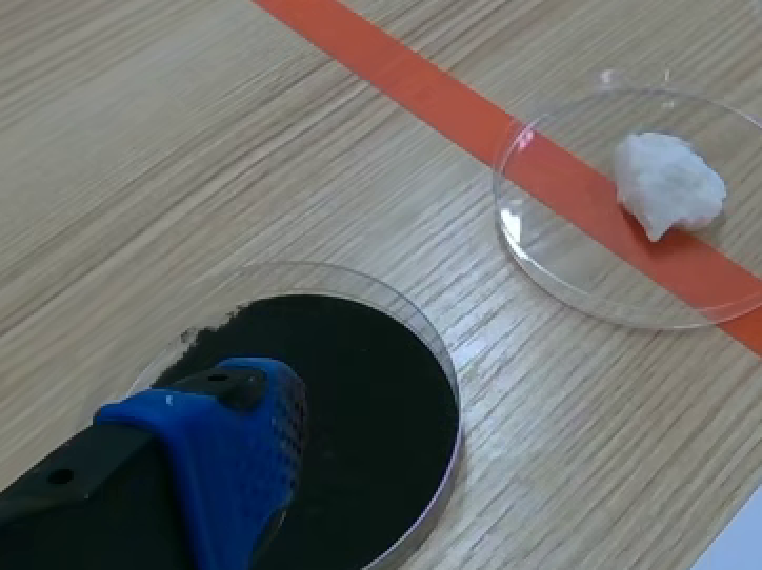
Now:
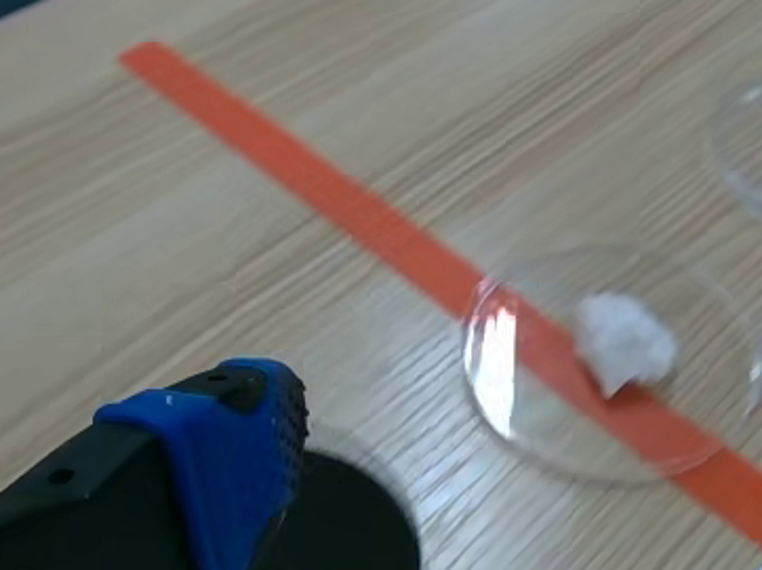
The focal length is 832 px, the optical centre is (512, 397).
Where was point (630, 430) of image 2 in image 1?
[676, 276]
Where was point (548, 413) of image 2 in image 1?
[587, 259]
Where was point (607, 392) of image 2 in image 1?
[652, 235]
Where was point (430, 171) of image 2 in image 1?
[452, 11]
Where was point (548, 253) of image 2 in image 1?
[583, 96]
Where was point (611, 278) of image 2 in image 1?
[652, 122]
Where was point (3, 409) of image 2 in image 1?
[2, 260]
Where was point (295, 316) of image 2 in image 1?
[312, 163]
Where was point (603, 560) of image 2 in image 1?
[650, 409]
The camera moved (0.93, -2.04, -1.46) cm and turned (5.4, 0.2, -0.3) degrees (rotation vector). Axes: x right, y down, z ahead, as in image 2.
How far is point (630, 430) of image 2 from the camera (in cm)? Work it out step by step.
Same point in image 1: (676, 276)
Lens distortion: small
Corrected for the turn = (676, 276) rotated by (-5.4, -0.2, 0.3) degrees = (672, 356)
Parallax in y = 356 − 430 = -74 px
Pixels from centre = 356 − 397 = -41 px
Depth = (focal length × move down − pixels from centre × move ahead) ÷ parallax = (832 × (-2.04) − (-41) × (-1.46)) ÷ (-74) = (-1697.28 − 59.86) ÷ (-74) = -1757.14 ÷ (-74) = 23.7 cm
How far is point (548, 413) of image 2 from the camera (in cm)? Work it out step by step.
Same point in image 1: (587, 259)
Lens distortion: small
Corrected for the turn = (587, 259) rotated by (-5.4, -0.2, 0.3) degrees = (584, 339)
Parallax in y = 339 − 413 = -74 px
Pixels from centre = 339 − 397 = -58 px
Depth = (focal length × move down − pixels from centre × move ahead) ÷ parallax = (832 × (-2.04) − (-58) × (-1.46)) ÷ (-74) = (-1697.28 − 84.68) ÷ (-74) = -1781.96 ÷ (-74) = 24.1 cm
